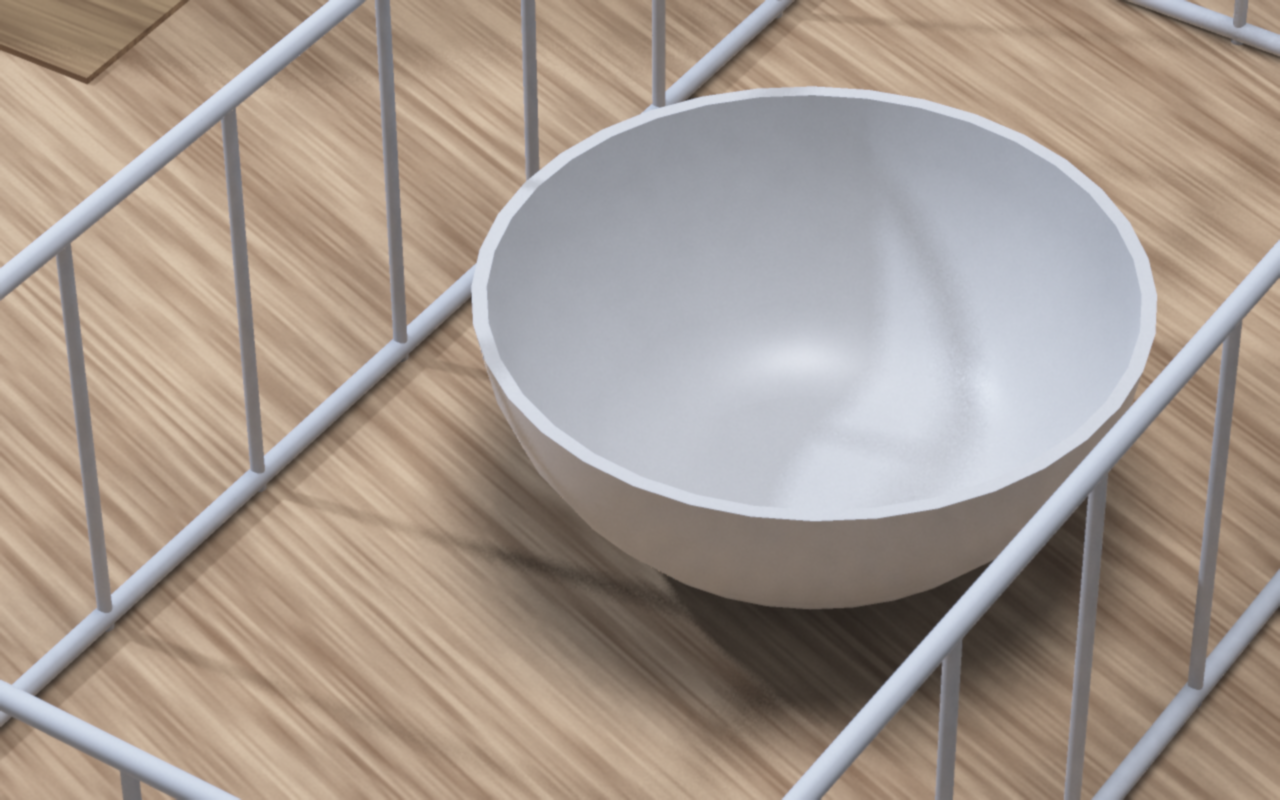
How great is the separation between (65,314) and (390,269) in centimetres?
11.5

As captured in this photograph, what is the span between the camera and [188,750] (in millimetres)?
856

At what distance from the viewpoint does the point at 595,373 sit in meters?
0.92

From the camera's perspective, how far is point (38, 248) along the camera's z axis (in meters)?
0.81

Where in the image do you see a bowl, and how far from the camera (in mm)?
[811, 338], 935 mm

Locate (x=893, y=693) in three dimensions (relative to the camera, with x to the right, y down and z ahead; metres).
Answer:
(0.041, 0.048, 0.721)

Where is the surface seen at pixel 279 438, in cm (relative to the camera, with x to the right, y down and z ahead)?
(-7.5, 0.8, 92.5)

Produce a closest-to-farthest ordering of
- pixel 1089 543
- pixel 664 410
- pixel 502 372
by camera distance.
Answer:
pixel 1089 543, pixel 502 372, pixel 664 410

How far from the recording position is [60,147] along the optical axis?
3.287 feet

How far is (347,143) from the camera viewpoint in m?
1.00

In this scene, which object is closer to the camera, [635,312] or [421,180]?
[635,312]

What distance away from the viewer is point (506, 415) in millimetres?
863

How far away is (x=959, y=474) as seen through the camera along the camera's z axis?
2.979 ft

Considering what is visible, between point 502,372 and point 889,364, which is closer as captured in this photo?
point 502,372

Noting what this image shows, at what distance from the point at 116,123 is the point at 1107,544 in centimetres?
25.8

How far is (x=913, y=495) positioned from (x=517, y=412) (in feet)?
0.32

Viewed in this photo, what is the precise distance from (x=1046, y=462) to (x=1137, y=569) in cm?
6.6

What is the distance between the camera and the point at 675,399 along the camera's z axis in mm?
925
